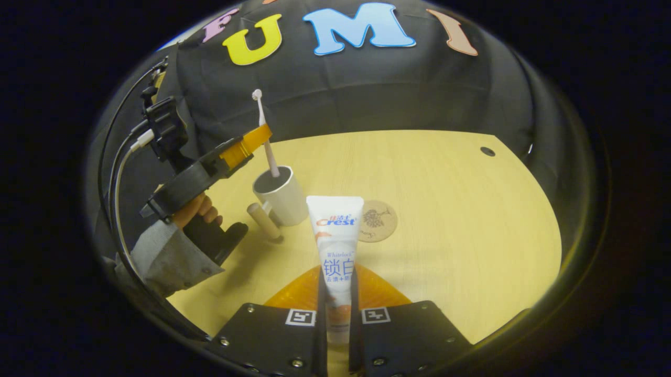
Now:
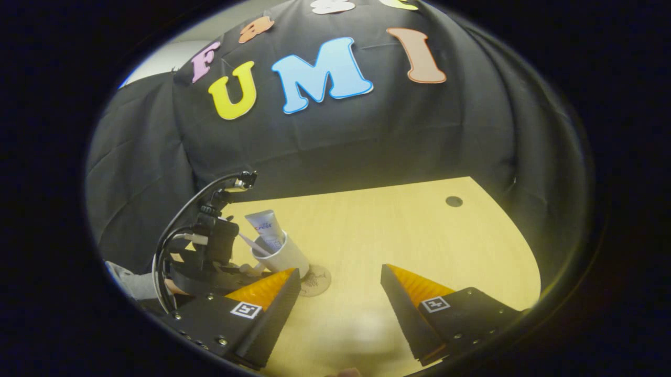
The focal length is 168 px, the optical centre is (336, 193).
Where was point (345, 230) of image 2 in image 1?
[394, 165]
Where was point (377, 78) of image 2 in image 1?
[418, 38]
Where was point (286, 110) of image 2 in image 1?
[317, 52]
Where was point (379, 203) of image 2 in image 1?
[420, 144]
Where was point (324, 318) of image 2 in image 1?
[400, 259]
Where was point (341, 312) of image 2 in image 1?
[418, 250]
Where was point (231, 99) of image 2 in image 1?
[250, 46]
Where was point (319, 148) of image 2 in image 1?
[353, 89]
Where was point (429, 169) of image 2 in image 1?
[459, 122]
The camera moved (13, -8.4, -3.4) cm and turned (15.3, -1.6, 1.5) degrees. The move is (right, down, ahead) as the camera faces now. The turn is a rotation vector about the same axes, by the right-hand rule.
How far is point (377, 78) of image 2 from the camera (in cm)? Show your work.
Match in image 1: (418, 38)
Lens distortion: too large to triangulate
Estimated depth ≈ 40.3 cm
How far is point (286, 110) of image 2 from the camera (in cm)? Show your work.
Match in image 1: (317, 52)
Lens distortion: too large to triangulate
Estimated depth ≈ 56.6 cm
